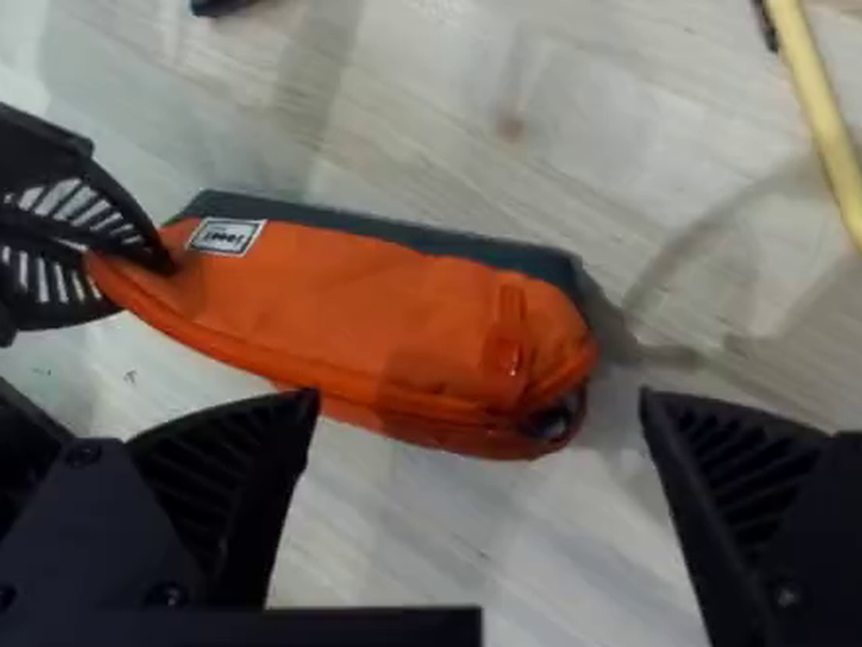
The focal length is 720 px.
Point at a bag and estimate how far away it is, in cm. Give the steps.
Pixel: (415, 319)
Edges: (95, 280), (594, 365)
Size in pixels = √((594 − 95)² + (365 − 280)²) = 506 px
Actual size ≈ 20.3 cm
Distance = focal length × actual size / size in pixels = 720 × 20.3 / 506 = 28.9 cm
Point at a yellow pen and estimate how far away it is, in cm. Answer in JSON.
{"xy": [788, 36], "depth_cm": 25.5}
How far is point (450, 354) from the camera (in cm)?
25.2
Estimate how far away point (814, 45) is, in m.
0.256
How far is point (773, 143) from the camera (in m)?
0.271
